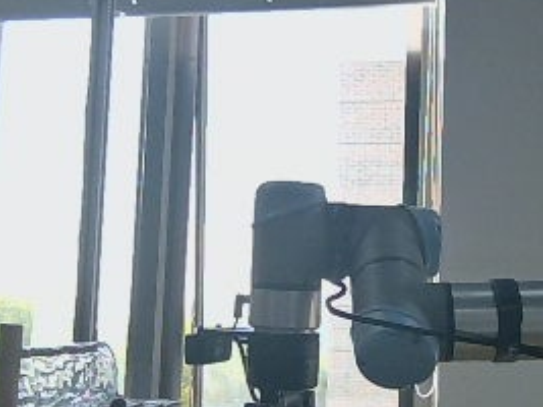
<question>Need depth of the surface at 29,393 from the camera.
a) 101.6 cm
b) 65.6 cm</question>
<answer>a) 101.6 cm</answer>
<question>Give me the range from the camera to the surface at 72,381.
a) 186.0 cm
b) 105.8 cm</question>
<answer>b) 105.8 cm</answer>
<question>Which sits further from the lens, the surface at 37,373 or the surface at 509,49?
a) the surface at 37,373
b) the surface at 509,49</question>
<answer>b) the surface at 509,49</answer>
<question>depth of the surface at 491,322
a) 54.3 cm
b) 36.7 cm
c) 80.3 cm
d) 118.7 cm</question>
<answer>c) 80.3 cm</answer>
<question>farther from camera: the surface at 322,265 or the surface at 442,70?
a) the surface at 322,265
b) the surface at 442,70</question>
<answer>b) the surface at 442,70</answer>
<question>I need the actual distance from the surface at 72,381 to the surface at 491,322, not the on-screen one.
a) 278.8 cm
b) 87.8 cm
c) 156.5 cm
d) 49.3 cm</question>
<answer>d) 49.3 cm</answer>
<question>Please determine how far apart the surface at 442,70 and the surface at 29,393 are.
a) 95.7 cm
b) 181.0 cm
c) 50.6 cm</question>
<answer>b) 181.0 cm</answer>
